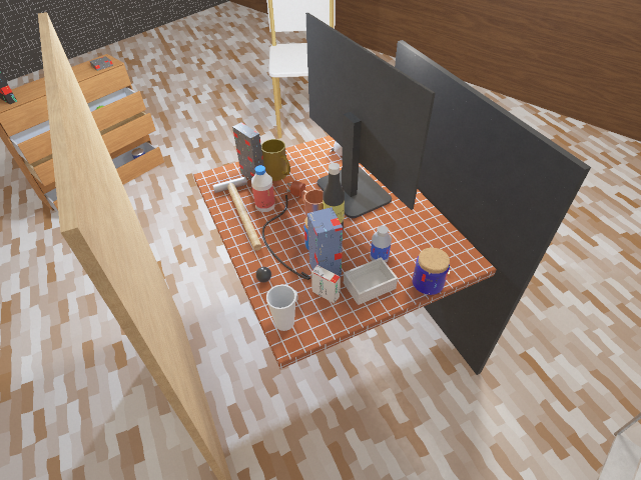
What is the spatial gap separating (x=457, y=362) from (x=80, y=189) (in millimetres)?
1611

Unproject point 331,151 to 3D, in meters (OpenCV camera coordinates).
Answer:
(0.038, -0.320, 1.592)

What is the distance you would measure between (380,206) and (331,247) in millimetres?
349

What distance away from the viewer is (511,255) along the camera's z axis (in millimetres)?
1369

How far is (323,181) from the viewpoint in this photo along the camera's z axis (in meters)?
1.47

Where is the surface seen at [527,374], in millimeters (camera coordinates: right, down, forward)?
(843, 549, 1799)

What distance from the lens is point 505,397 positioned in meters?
1.73

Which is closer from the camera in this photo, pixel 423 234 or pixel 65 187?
pixel 65 187

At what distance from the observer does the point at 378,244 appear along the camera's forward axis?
1.18 m

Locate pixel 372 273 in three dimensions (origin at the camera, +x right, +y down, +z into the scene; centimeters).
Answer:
(14.1, 9.2, 120.6)

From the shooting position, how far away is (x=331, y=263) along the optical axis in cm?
114.7

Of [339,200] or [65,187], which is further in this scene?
[339,200]

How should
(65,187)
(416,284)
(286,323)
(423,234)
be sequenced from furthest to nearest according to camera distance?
(423,234), (416,284), (286,323), (65,187)

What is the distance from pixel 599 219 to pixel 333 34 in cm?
197.4

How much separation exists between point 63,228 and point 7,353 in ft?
5.81

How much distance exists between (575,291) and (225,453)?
66.99 inches

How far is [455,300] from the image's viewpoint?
1.76 m

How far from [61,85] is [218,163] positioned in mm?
1959

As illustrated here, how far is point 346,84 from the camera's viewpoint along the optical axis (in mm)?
1224

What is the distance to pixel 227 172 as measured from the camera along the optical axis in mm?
1526

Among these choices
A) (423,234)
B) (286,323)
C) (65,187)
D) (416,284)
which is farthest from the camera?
(423,234)

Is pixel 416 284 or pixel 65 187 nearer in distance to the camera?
pixel 65 187

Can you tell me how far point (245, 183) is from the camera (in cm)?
146.5
